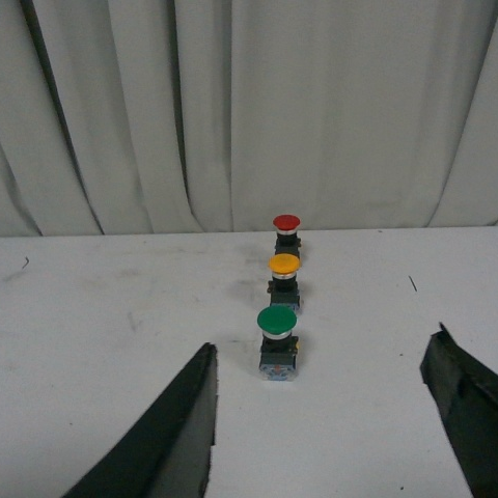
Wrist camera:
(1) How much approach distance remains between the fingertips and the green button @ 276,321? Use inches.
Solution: About 9.2 inches.
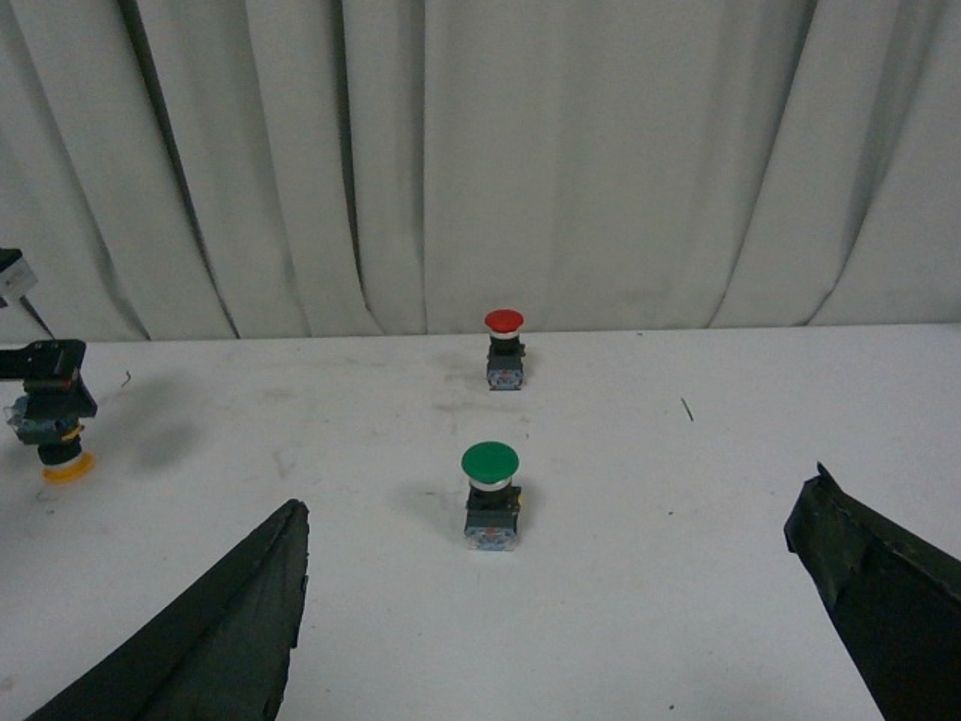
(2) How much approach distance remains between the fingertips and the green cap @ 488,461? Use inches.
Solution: About 9.3 inches.
